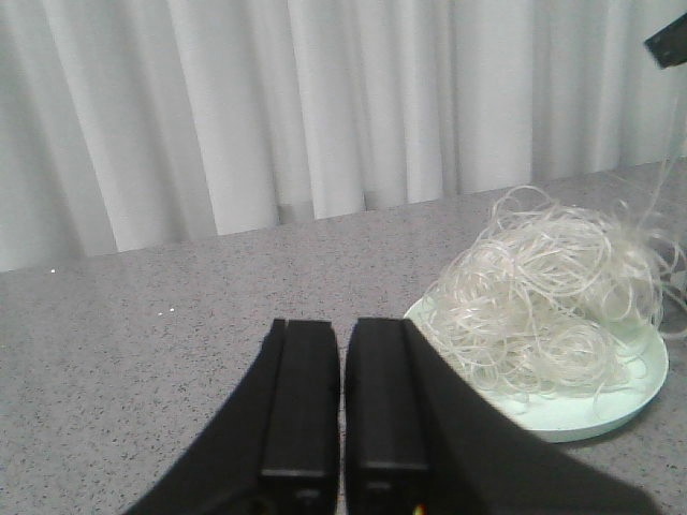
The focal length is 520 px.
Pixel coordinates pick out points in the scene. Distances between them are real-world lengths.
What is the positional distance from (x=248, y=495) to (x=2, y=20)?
2.395ft

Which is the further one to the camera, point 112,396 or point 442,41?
point 442,41

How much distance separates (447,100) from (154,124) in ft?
1.270

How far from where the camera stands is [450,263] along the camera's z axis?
555mm

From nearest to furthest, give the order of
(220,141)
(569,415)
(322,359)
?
(322,359), (569,415), (220,141)

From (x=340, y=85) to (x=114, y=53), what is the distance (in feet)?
0.896

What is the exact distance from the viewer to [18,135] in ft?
2.181

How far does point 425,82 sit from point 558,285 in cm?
38.2

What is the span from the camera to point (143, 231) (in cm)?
70.7

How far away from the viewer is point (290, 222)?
2.475 ft

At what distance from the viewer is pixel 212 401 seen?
403 millimetres

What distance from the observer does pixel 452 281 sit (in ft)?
1.355

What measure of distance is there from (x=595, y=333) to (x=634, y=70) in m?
0.506

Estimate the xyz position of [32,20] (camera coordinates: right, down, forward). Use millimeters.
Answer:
(-366, -250, 622)

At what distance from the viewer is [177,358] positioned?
1.515 ft

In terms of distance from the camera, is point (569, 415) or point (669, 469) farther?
point (569, 415)

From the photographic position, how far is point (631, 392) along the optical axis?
350 mm

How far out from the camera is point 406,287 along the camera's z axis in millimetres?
525

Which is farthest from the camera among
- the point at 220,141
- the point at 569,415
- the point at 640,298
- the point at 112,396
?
the point at 220,141

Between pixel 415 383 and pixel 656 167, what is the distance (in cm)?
78.4

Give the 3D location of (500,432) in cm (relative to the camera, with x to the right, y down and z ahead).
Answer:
(2.1, 2.7, 7.2)

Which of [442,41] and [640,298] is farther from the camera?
[442,41]

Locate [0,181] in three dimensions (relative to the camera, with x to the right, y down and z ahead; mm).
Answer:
(-430, -65, 663)
